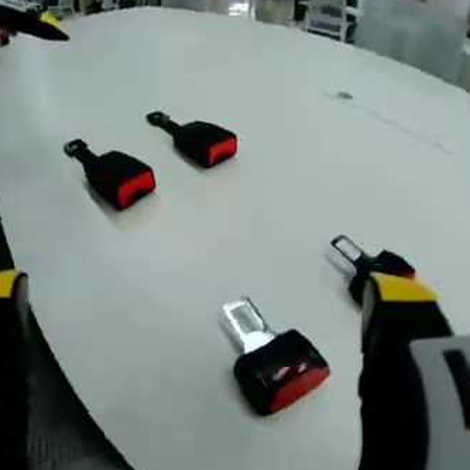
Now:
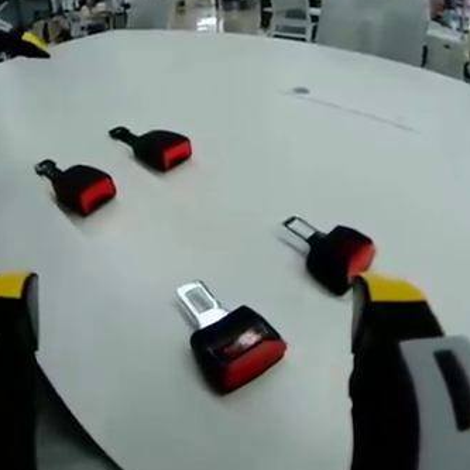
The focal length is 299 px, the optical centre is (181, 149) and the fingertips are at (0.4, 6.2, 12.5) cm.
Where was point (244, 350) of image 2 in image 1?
[292, 376]
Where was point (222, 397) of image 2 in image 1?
[262, 419]
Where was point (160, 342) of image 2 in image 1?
[201, 361]
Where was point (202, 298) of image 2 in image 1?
[248, 317]
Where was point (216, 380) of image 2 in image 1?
[258, 403]
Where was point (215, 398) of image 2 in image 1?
[255, 420]
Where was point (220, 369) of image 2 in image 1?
[265, 393]
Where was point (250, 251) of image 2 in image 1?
[296, 269]
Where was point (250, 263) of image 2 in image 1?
[296, 281]
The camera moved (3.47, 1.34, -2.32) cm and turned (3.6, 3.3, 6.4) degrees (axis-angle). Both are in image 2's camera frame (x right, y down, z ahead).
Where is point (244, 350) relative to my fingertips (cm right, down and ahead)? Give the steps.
Same point in image 1: (292, 376)
Lens distortion: too large to triangulate
Depth ≈ 14.4 cm
Right of the camera ≈ 3.7 cm
Down from the camera ≈ 11.9 cm
Offset = (right, down, depth) - fingertips = (3.7, 11.9, 14.4) - (0.4, 6.2, 12.5) = (3.3, 5.7, 1.9) cm
Between the fingers? no
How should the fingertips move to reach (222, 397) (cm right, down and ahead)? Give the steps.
Same point in image 1: (262, 419)
Lens distortion: too large to triangulate
Depth ≈ 13.7 cm
Right of the camera ≈ 2.5 cm
Down from the camera ≈ 15.5 cm
Offset = (right, down, depth) - fingertips = (2.5, 15.5, 13.7) - (0.4, 6.2, 12.5) = (2.1, 9.3, 1.2) cm
Between the fingers? no
